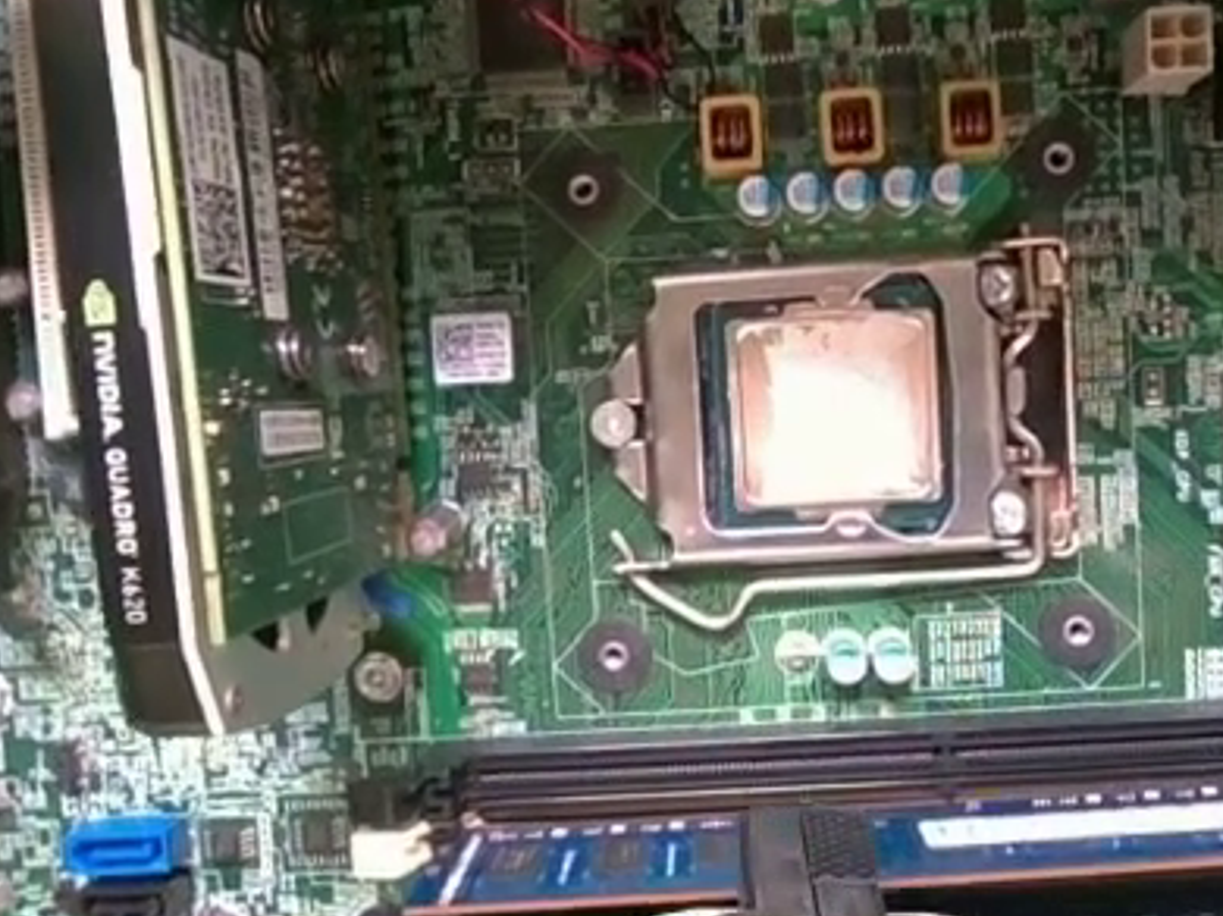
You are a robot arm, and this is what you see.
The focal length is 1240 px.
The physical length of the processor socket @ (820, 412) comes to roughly 7cm.
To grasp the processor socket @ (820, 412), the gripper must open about 5cm.
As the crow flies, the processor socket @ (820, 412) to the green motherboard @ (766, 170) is 4cm.
